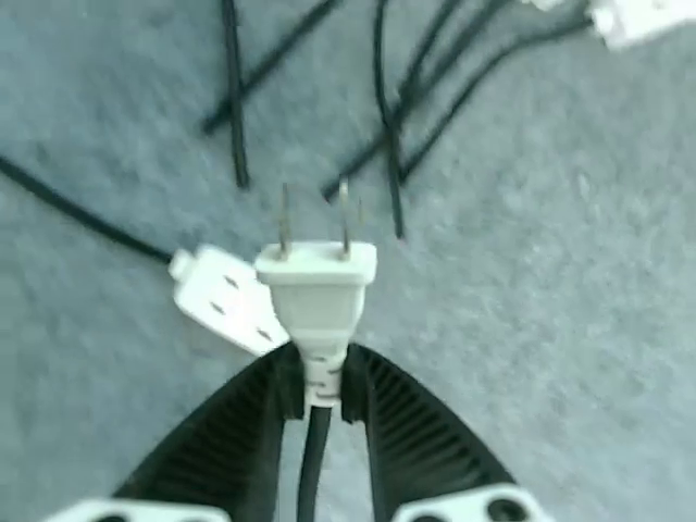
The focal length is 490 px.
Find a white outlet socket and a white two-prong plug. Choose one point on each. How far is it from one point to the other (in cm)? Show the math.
White outlet socket: at (222, 297), depth ~ 20.5 cm
White two-prong plug: at (315, 286), depth ~ 10.9 cm
Difference across the image ~ 4.9 cm
Depth difference = 20.5 - 10.9 = 9.6 cm
Straight-line distance = sqrt(difference across the image**2 + depth difference**2) = sqrt(4.9**2 + 9.6**2) = 10.8 cm
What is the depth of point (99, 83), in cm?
21.0
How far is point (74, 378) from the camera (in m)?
0.21
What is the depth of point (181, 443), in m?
0.09
